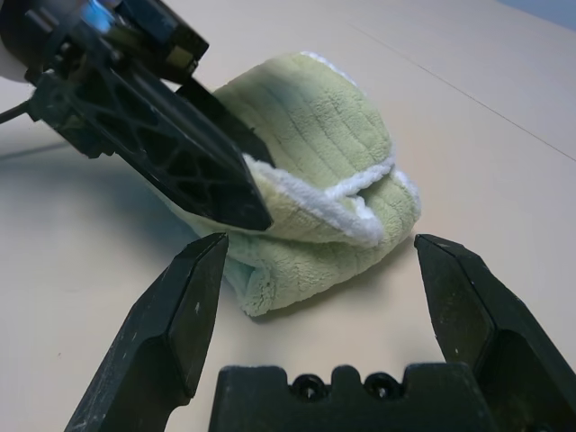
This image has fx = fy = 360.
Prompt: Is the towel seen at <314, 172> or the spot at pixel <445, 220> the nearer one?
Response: The towel seen at <314, 172>

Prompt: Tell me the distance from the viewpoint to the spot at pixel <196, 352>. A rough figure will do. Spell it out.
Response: Ninety-two millimetres

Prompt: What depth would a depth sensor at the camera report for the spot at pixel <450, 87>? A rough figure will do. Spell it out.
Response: Four hundred fifty millimetres

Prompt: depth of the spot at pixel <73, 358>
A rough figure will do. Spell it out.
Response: One hundred forty-nine millimetres

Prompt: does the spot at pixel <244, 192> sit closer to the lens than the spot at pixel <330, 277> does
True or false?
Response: True

